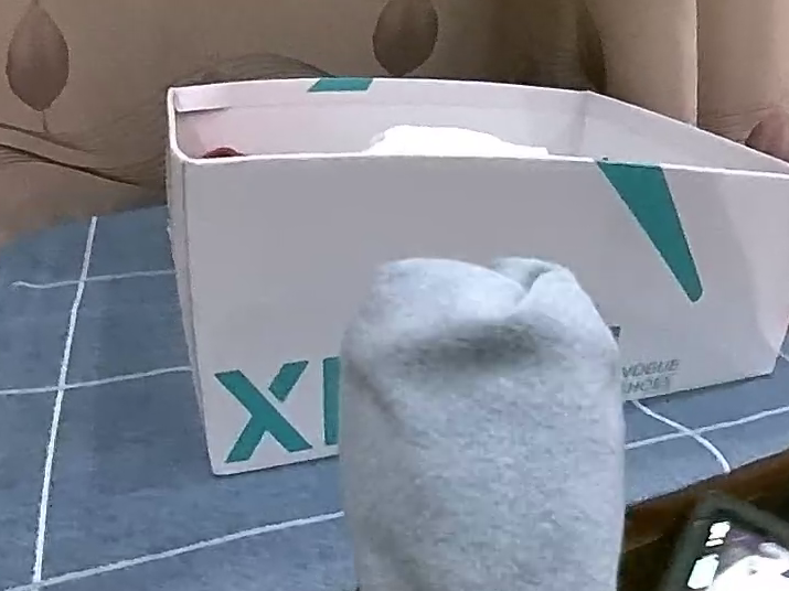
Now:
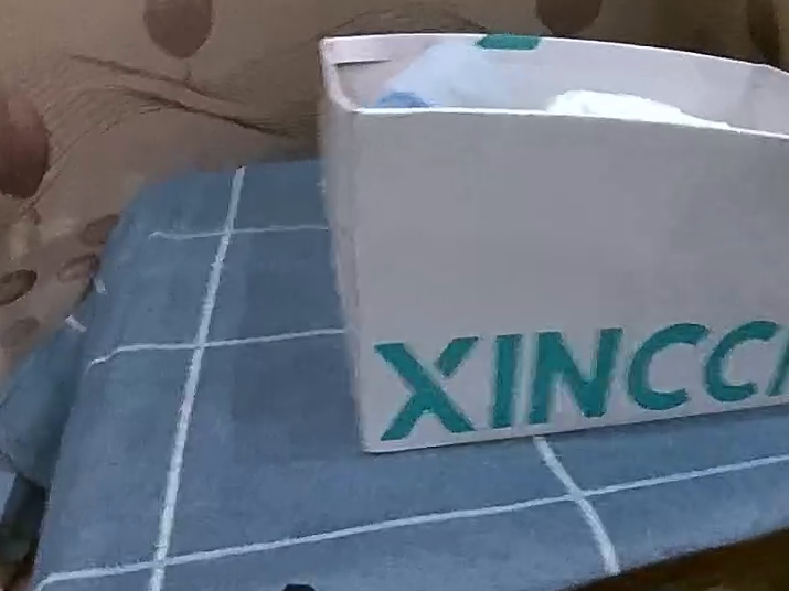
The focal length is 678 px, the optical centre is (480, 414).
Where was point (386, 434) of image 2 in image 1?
[231, 457]
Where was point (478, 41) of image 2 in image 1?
[314, 85]
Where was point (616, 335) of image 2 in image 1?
hidden
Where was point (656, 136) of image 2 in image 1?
[456, 168]
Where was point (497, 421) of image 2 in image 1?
[329, 438]
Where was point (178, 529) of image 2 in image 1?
[50, 555]
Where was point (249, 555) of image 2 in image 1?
[113, 572]
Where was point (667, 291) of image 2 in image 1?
hidden
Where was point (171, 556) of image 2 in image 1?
[45, 578]
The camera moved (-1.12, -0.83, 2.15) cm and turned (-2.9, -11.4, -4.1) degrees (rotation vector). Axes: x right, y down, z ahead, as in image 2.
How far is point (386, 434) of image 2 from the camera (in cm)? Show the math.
In image 1: (231, 457)
Lens distortion: too large to triangulate
Estimated depth ≈ 22.4 cm
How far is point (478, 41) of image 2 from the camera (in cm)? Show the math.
In image 1: (314, 85)
Lens distortion: too large to triangulate
Estimated depth ≈ 35.0 cm
